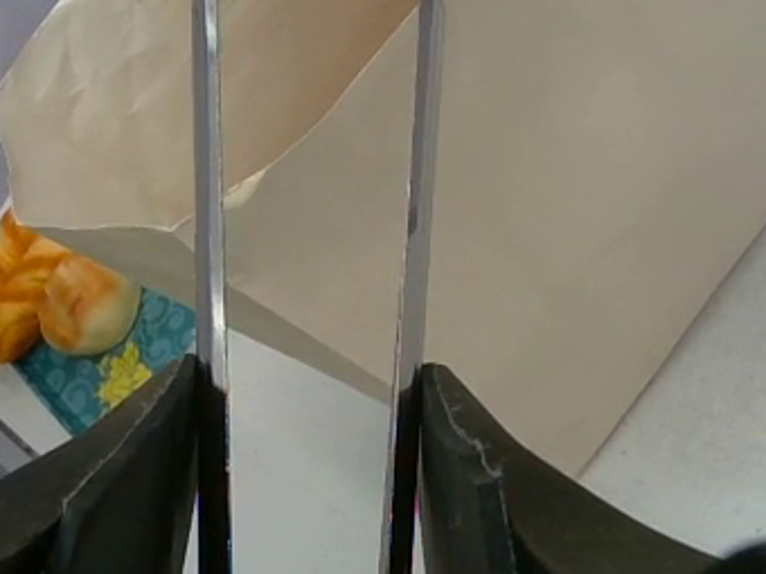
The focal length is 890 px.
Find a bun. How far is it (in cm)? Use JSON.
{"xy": [88, 302], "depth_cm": 63.7}
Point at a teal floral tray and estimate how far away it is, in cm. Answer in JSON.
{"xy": [79, 388], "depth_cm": 66.8}
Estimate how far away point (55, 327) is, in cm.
64.9
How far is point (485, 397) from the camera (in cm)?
34.7
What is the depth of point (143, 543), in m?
0.100
